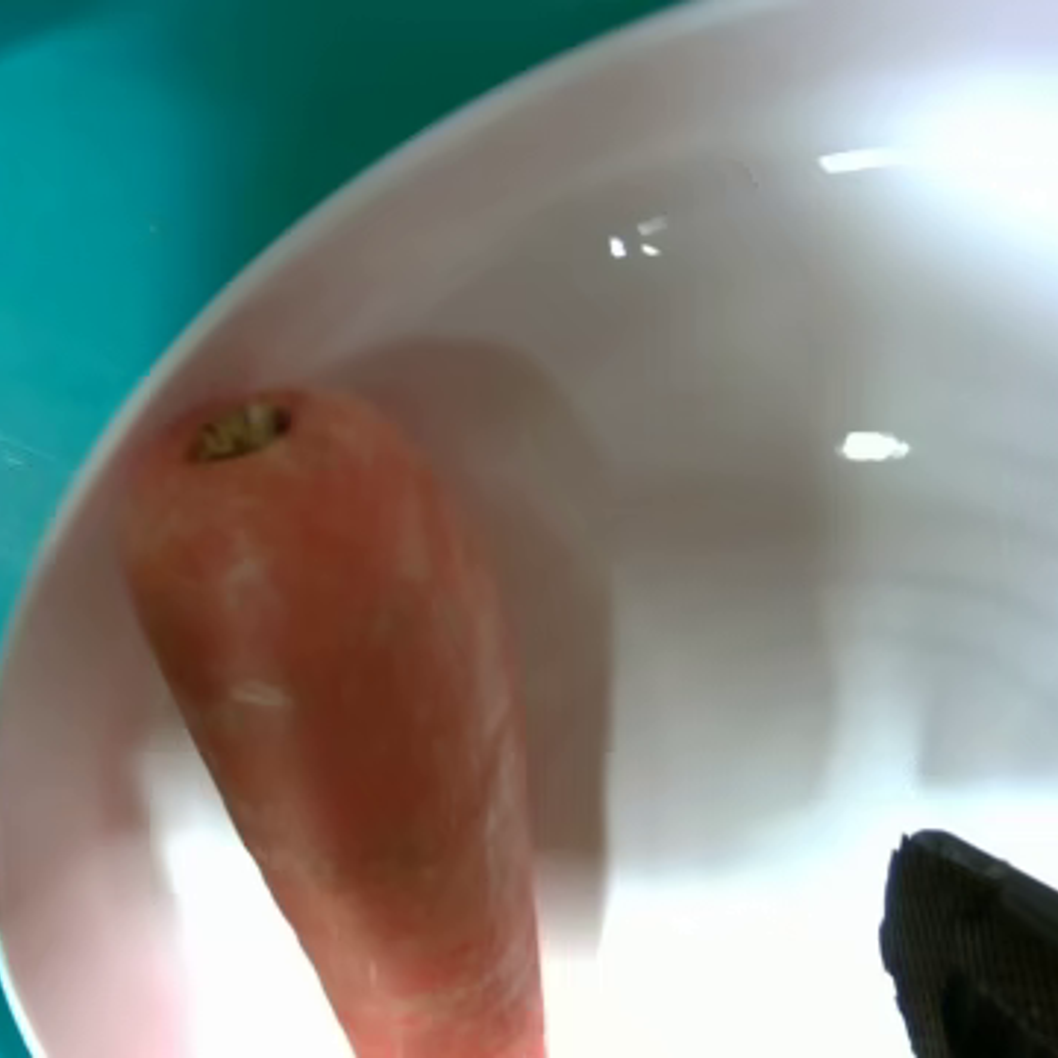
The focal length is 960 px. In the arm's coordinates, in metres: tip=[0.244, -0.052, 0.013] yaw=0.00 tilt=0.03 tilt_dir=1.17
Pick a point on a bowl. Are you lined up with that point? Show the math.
Bowl: at (847, 310)
Spot straight below the gripper: (426, 741)
Offset right in the picture ≈ 0.040 m
Offset up in the picture ≈ 0.052 m
Picture right, in the arm's axes = (cos(yaw), sin(yaw)) = (cos(0.00), sin(0.00)) = (1.000, 0.000)
Picture up, in the arm's axes = (-sin(yaw), cos(yaw)) = (0.000, 1.000)
Move = offset right * picture right + offset up * picture up = 0.040 * (1.000, 0.000) + 0.052 * (0.000, 1.000) = (0.040, 0.052) m
Target = tip + move = (0.244, -0.052) + (0.040, 0.052) = (0.284, 0.000) m
Distance to move = sqrt(0.040^2 + 0.052^2) = 0.066 m
Lined up (within 0.02 m)? 0.066 >= 0.02, so no
